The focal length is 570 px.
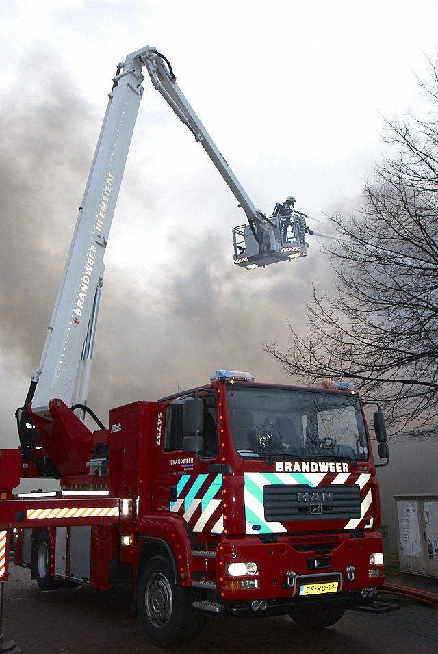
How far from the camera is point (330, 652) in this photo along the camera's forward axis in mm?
5922

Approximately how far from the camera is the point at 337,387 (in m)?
6.88

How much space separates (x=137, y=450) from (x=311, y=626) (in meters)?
2.96

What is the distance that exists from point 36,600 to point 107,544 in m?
2.63

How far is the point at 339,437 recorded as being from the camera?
6398 mm

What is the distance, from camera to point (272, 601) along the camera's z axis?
17.8 feet

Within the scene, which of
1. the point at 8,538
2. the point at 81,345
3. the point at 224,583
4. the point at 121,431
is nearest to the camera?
the point at 224,583

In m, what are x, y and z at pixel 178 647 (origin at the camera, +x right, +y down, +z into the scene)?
(-0.42, 3.36, 6.01)

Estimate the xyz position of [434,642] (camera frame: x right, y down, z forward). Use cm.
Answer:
(235, 343, 625)

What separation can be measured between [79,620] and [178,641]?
7.00 feet

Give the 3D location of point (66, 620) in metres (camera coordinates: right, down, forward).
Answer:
(-1.98, 3.80, 7.43)

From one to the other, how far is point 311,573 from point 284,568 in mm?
352

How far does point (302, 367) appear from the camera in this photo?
33.8 feet

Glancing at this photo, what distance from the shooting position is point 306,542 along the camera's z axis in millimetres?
5730

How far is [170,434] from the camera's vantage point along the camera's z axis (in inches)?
260

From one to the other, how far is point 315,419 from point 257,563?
1690mm

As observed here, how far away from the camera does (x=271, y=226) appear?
15305 millimetres

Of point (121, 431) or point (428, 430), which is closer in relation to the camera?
point (121, 431)

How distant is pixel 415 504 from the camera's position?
9820mm

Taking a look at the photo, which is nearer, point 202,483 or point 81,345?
point 202,483

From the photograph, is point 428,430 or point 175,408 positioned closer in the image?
point 175,408

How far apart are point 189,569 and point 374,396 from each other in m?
5.66

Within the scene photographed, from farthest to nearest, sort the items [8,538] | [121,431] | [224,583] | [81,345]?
1. [81,345]
2. [121,431]
3. [8,538]
4. [224,583]
